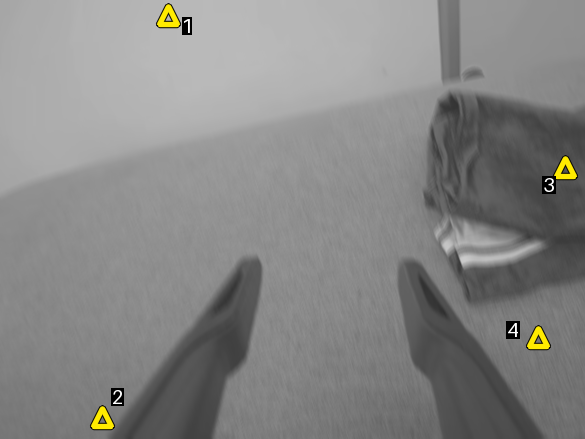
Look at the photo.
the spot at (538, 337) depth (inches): 7
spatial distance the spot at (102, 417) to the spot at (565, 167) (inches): 15
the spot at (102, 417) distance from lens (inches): 10
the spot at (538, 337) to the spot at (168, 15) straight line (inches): 28
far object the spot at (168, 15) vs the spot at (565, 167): spot at (168, 15)
